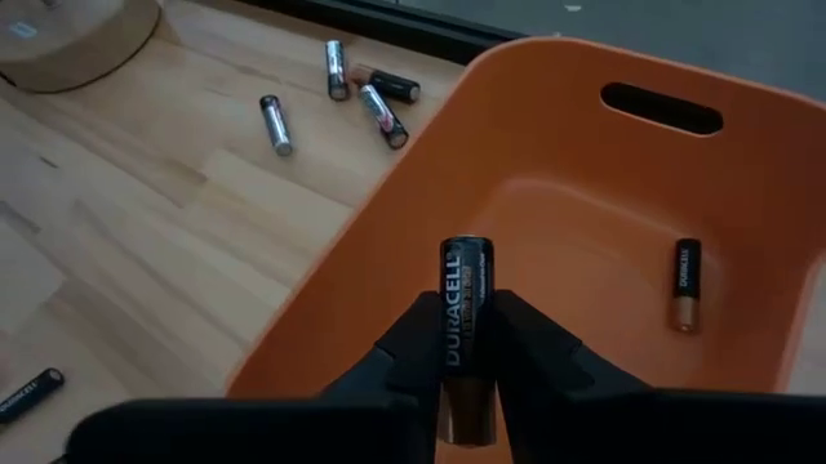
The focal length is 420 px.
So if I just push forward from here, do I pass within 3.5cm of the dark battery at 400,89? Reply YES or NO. NO
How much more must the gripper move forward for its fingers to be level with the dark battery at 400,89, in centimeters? Roughly 19.1cm ahead of the tips.
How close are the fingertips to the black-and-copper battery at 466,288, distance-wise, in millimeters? About 16mm.
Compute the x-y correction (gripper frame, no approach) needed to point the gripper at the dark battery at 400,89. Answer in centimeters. You'd move 2.0cm to the left and 4.7cm up.
